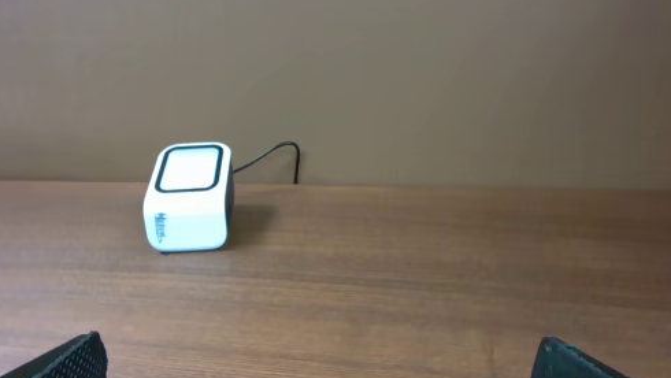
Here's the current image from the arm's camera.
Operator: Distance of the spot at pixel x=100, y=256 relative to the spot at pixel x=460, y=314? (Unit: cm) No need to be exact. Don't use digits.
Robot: Thirty-eight centimetres.
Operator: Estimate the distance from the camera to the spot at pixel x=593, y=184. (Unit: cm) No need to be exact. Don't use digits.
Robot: Sixty centimetres.
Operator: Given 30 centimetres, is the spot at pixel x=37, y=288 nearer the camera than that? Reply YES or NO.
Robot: NO.
